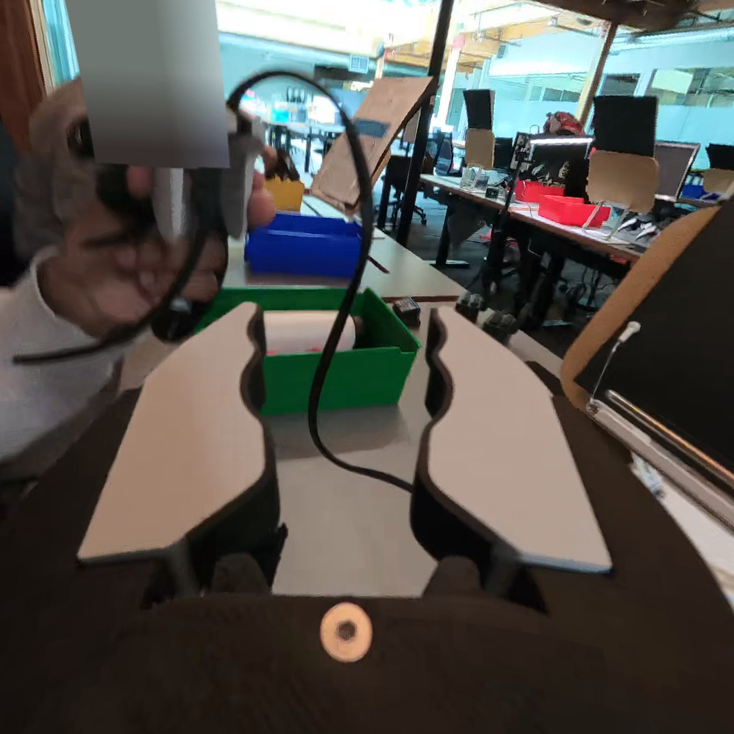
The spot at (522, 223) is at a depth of 240.4 centimetres.
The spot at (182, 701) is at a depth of 4.7 centimetres.
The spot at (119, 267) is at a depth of 24.1 centimetres.
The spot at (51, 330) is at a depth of 27.7 centimetres.
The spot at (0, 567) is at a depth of 6.0 centimetres.
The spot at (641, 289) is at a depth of 45.1 centimetres.
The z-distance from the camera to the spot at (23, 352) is 29.3 centimetres.
